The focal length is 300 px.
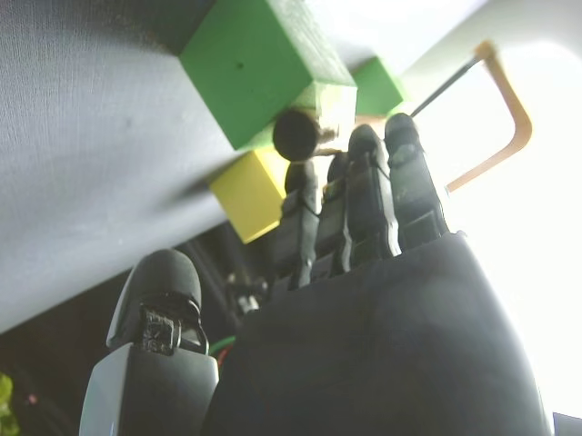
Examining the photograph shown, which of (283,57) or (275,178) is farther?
(275,178)

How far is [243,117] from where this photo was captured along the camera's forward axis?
0.17 m

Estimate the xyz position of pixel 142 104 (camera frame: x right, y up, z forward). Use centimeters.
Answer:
(-11.2, 8.5, 19.8)

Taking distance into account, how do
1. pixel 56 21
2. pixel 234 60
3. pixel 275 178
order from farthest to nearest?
1. pixel 275 178
2. pixel 234 60
3. pixel 56 21

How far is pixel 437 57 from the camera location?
0.51 meters

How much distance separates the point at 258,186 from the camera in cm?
47.3

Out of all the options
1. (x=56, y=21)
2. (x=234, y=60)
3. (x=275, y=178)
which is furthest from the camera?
(x=275, y=178)

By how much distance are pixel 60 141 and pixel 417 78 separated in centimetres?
56.0

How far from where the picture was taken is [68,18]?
11.6 centimetres

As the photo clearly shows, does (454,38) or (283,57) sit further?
(454,38)

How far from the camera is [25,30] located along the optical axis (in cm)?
11.0

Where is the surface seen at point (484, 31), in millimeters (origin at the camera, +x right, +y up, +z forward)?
(273, 317, 465)

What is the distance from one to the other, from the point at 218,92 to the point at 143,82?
0.162ft

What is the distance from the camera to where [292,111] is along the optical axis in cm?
15.8

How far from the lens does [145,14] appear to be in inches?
5.35

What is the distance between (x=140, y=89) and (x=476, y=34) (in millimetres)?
521

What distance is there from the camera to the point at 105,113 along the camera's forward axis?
18.5cm

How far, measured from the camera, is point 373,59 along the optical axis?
1.249 feet

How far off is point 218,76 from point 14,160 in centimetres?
13.3

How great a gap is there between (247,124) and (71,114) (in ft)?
0.33

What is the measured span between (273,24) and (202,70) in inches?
2.02

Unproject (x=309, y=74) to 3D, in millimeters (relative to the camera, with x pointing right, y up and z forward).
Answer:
(-1, 76, 145)
